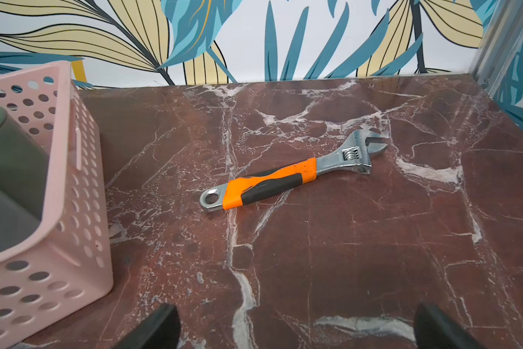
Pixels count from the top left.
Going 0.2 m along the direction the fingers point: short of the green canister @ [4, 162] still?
no
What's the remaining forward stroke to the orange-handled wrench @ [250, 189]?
5.6 in
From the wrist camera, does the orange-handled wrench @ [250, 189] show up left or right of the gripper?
left
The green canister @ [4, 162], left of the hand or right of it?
left
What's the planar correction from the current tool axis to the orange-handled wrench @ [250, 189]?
1.7 in to the left and 1.2 in down
